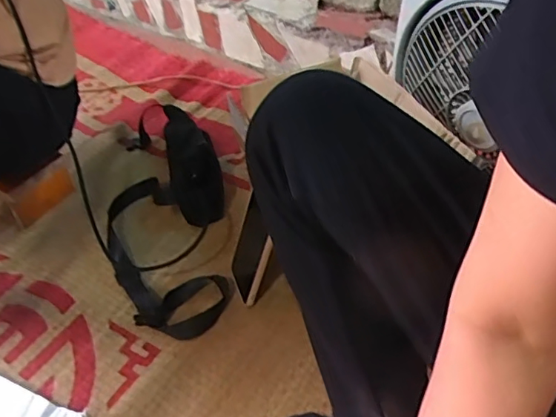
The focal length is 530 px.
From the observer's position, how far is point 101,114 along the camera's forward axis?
3.236 feet

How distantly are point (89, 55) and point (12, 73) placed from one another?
18.30 inches

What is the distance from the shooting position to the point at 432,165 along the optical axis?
0.381 metres

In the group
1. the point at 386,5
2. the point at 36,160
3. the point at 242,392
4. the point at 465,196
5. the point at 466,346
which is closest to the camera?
the point at 466,346

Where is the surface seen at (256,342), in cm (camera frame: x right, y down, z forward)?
(-2.7, 16.7, 66.3)

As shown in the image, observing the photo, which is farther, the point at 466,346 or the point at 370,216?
the point at 370,216

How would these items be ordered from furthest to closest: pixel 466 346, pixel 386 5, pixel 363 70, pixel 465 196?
pixel 386 5 → pixel 363 70 → pixel 465 196 → pixel 466 346

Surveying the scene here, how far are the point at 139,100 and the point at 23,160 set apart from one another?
31.6 centimetres

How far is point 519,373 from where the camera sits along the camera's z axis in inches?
12.53

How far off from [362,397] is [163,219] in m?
0.443

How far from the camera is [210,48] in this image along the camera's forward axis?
109.1 cm

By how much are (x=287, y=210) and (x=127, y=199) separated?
50.4 cm

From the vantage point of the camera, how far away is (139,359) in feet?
2.160

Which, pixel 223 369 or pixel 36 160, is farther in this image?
pixel 36 160

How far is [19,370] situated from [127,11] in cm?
79.1

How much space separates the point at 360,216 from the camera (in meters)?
0.381

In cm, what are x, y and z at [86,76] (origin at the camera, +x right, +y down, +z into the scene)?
(-37.4, -25.7, 103.8)

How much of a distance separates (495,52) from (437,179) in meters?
0.121

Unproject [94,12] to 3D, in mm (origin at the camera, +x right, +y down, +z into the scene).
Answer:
(-413, -441, 1196)

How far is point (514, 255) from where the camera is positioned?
27.6 cm

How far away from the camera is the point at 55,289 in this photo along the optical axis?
2.385 ft

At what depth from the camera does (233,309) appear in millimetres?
695

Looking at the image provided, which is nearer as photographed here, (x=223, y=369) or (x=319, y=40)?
(x=223, y=369)
